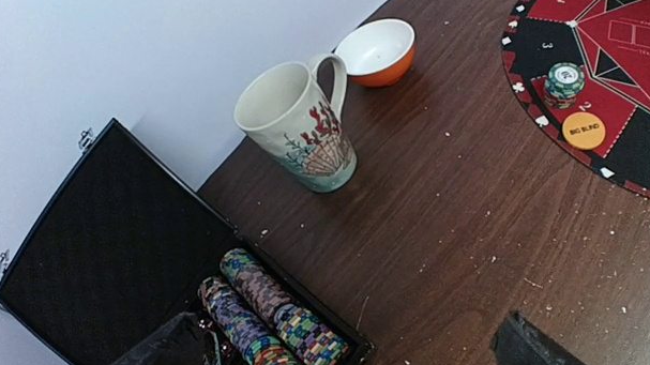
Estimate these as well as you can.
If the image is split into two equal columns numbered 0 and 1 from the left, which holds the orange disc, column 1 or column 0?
Column 1.

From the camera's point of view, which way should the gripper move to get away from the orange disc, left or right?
Left.

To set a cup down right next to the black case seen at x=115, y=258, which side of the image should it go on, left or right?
Left.

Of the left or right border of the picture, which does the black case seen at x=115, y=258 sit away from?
Right.

